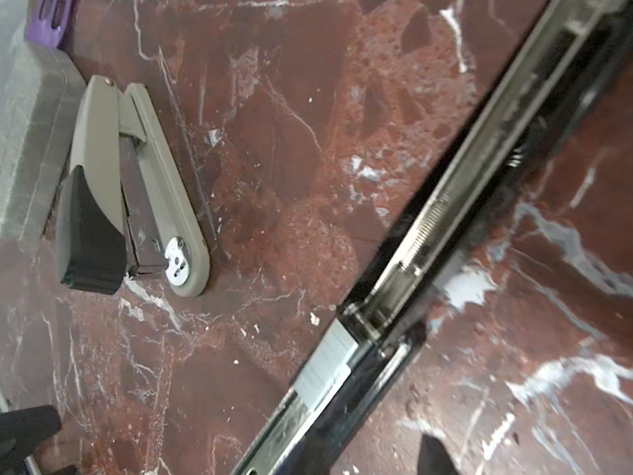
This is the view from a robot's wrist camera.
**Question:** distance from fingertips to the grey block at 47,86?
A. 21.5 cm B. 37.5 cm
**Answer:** B.

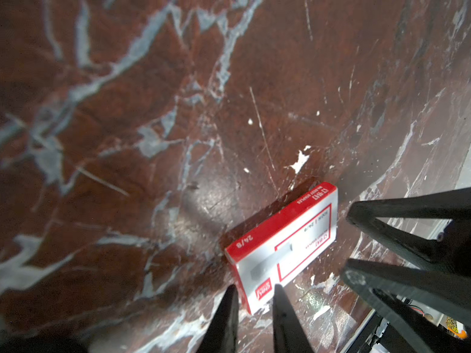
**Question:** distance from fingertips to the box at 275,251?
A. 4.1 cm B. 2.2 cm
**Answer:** B.

